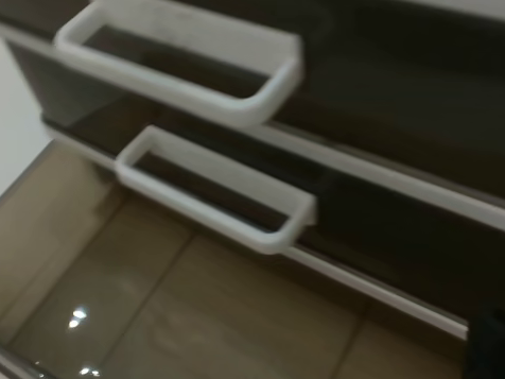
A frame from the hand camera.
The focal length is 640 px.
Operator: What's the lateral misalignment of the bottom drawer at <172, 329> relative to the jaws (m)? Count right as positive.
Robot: -0.009
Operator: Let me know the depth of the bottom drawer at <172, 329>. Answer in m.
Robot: 0.444
